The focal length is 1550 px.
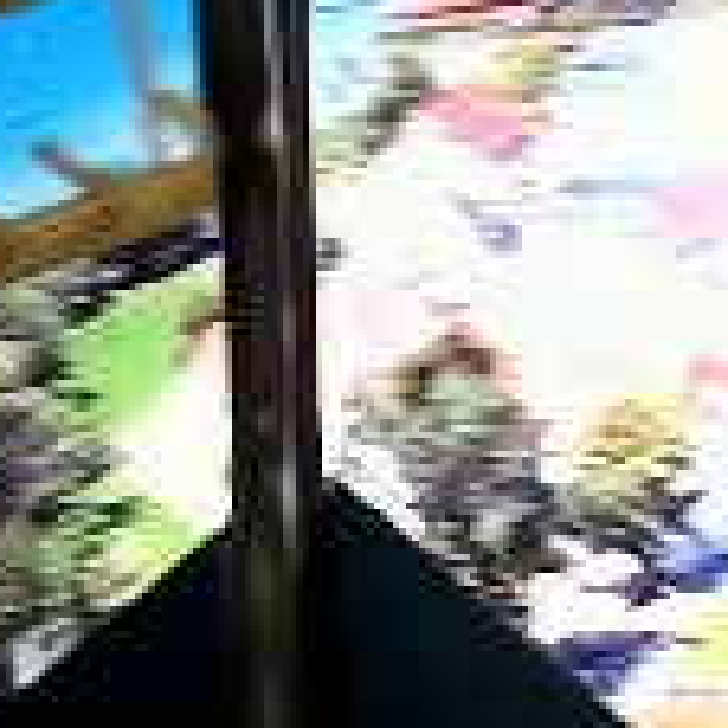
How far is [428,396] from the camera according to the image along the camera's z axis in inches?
18.25

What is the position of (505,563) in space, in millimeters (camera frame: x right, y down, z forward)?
(41, 58, 454)

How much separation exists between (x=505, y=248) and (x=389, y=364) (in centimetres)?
4.9

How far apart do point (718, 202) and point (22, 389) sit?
0.220 meters

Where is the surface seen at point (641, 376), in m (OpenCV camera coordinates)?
(0.080, 0.004, 0.455)

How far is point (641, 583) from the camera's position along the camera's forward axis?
0.449 meters

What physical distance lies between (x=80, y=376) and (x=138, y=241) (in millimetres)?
46

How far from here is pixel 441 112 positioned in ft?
1.556

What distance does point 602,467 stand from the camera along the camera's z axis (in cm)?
45.4

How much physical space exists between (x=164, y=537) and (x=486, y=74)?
172 millimetres

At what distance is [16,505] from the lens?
0.479 m

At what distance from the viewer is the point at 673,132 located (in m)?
0.463

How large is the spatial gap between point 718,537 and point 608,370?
5.6 centimetres

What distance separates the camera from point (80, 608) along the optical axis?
0.472 m

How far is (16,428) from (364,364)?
0.112m

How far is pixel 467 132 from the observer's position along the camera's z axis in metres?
0.472

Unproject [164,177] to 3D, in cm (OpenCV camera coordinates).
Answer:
(-6.3, -5.9, 48.7)

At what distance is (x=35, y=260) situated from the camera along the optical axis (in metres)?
0.490
